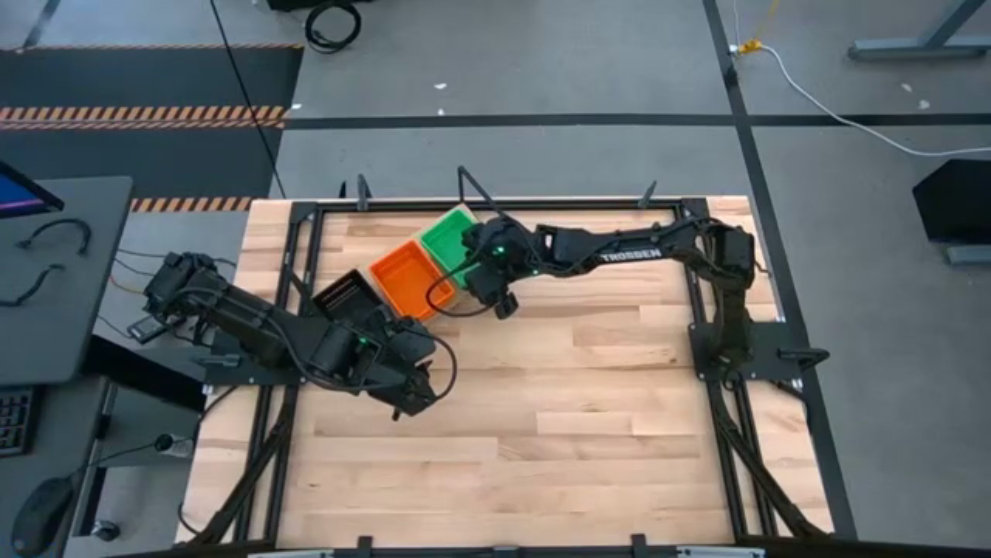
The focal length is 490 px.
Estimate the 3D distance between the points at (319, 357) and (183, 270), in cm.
24.2
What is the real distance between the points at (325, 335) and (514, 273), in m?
0.35
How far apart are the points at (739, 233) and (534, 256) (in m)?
0.30
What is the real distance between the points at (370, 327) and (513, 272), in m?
0.26
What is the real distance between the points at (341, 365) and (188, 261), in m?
0.27
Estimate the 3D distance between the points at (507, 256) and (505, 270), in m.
0.06
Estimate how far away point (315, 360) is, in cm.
62.3
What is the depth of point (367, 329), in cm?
80.9
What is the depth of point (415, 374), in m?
0.67
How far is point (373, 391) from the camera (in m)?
0.66
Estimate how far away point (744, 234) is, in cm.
71.5
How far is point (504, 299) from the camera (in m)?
0.92
